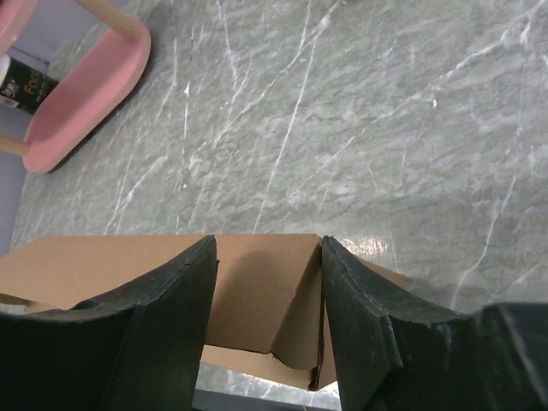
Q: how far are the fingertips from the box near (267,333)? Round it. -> 4 cm
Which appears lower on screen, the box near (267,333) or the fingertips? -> the box near (267,333)
